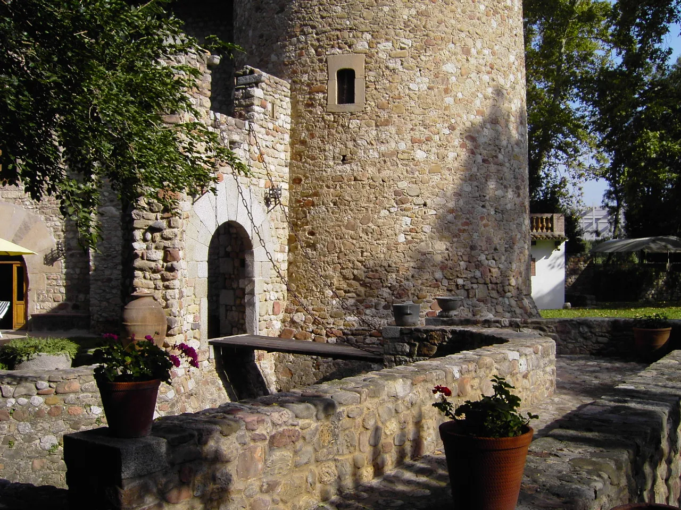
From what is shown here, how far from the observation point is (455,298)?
9.62 m

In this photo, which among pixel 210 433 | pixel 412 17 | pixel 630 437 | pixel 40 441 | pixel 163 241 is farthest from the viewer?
pixel 412 17

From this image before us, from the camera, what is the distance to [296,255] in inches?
421

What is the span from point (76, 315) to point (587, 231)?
2783 cm

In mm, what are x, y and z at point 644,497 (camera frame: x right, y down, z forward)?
(1928, 1540, 4031)

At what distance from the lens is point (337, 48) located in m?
10.4

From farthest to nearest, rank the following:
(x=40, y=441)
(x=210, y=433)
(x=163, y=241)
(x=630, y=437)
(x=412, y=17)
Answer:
(x=412, y=17)
(x=163, y=241)
(x=40, y=441)
(x=630, y=437)
(x=210, y=433)

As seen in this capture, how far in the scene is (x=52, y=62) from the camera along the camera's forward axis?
5.47 meters

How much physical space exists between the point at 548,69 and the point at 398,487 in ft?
71.6

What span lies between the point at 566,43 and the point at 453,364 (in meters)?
20.8

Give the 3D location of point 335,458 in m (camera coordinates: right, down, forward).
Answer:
(-0.03, 1.23, 3.82)

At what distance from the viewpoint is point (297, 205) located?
1070cm

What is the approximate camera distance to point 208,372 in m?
9.23

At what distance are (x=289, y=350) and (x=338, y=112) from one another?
407 cm

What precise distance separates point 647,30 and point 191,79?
14793 millimetres

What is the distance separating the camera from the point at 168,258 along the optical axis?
837 centimetres

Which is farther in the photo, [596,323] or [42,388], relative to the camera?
[596,323]

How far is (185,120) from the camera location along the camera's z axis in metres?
8.52

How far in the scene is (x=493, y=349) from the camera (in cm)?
620

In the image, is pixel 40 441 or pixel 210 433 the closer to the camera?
pixel 210 433

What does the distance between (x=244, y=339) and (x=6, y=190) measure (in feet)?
27.6

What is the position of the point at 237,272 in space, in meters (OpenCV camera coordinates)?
(-1.68, 0.28, 10.33)

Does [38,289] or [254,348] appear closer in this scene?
[254,348]
